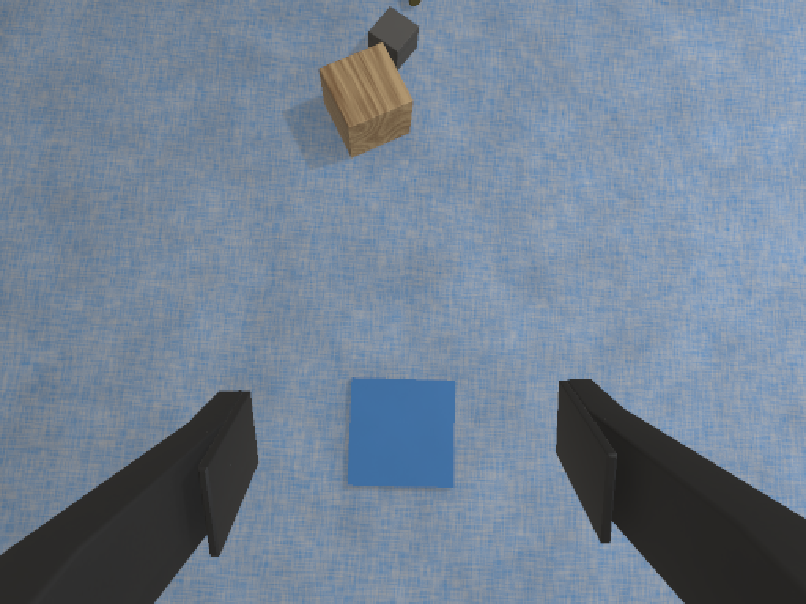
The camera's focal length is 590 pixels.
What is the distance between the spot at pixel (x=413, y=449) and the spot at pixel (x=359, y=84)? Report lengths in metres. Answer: 0.298
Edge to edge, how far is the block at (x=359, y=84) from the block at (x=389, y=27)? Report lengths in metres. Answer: 0.015
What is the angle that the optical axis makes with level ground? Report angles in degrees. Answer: 79
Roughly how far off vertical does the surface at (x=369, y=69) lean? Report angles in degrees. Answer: 90
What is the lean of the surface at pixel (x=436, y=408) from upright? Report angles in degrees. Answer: 90
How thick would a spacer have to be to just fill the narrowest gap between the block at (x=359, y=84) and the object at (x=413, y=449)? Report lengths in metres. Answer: 0.195
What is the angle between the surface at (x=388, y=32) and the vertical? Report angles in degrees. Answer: 89
